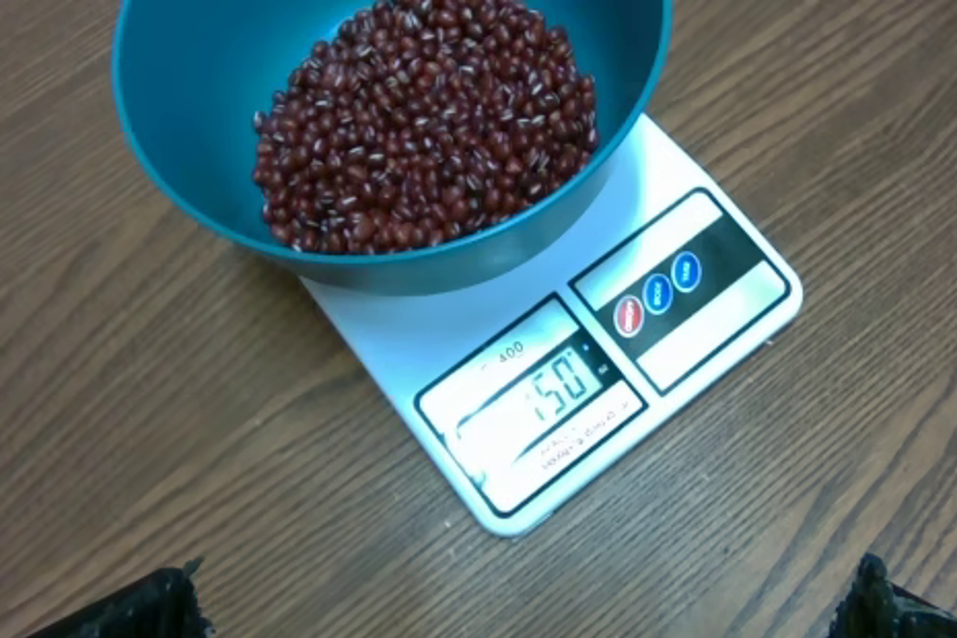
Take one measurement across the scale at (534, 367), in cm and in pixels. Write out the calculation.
Real span: about 15.1 cm
Opposite edges: (402, 417), (711, 181)
Span in the image = sqrt((711 - 402)^2 + (417 - 181)^2) = 389 px
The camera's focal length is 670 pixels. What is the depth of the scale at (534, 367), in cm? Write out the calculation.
Depth = focal length * real span / span in the image = 670 * 15.1 / 389 = 26.0 cm
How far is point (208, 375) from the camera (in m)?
0.273
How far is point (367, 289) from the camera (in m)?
0.210
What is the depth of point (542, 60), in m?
0.248
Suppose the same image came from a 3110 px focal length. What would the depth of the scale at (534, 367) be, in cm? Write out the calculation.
Depth = focal length * real span / span in the image = 3110 * 15.1 / 389 = 120.7 cm
